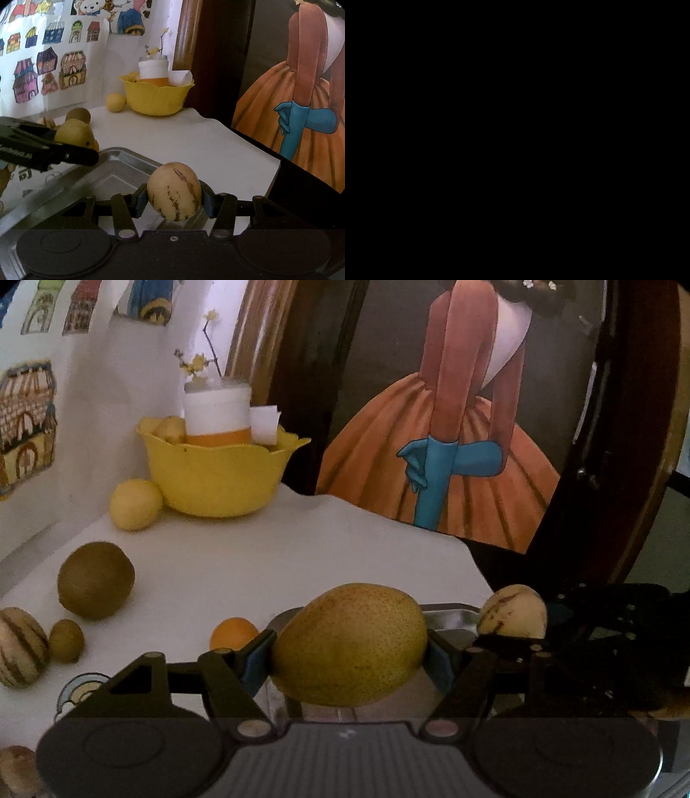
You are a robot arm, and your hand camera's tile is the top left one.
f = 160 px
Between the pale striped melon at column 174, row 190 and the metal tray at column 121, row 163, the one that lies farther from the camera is the metal tray.
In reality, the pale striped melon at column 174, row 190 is four centimetres wide.
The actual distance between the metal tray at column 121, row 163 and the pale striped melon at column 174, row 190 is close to seventeen centimetres.
